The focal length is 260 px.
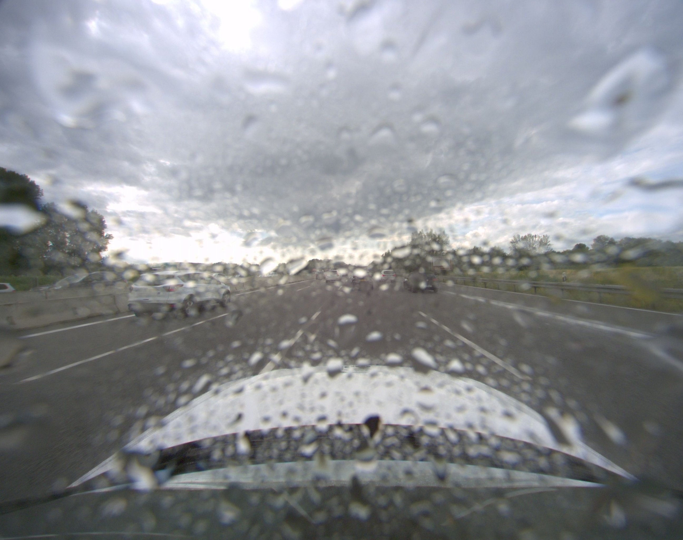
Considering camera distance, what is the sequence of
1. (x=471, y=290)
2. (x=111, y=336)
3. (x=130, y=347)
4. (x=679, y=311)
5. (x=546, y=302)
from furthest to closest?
(x=471, y=290) > (x=546, y=302) > (x=679, y=311) > (x=111, y=336) > (x=130, y=347)

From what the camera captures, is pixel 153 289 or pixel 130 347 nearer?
pixel 130 347

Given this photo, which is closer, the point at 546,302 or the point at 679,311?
the point at 679,311

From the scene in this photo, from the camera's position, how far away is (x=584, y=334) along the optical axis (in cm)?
561

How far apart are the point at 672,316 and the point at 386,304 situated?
8599mm

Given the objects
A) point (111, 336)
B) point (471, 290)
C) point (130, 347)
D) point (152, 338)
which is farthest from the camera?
point (471, 290)

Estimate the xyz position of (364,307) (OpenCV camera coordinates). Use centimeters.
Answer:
(72, 156, 1027)

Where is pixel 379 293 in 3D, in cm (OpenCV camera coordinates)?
(217, 159, 1665)

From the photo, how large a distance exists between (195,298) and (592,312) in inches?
537

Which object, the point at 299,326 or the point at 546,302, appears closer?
the point at 299,326

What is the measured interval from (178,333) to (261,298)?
829 cm

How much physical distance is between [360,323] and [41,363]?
6.42m

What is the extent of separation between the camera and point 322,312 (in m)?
9.27

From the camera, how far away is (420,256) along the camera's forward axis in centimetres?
5098

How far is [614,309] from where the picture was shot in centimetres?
860

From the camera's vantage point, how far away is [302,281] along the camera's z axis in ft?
135

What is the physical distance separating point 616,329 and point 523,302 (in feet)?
17.8

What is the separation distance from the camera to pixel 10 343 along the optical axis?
5.91 metres

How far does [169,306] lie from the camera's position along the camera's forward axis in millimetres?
8275

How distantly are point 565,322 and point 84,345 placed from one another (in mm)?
11656

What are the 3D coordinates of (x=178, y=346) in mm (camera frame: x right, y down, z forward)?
(-3532, 1612, 5385)

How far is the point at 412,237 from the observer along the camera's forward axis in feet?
175

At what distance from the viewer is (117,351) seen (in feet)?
17.0
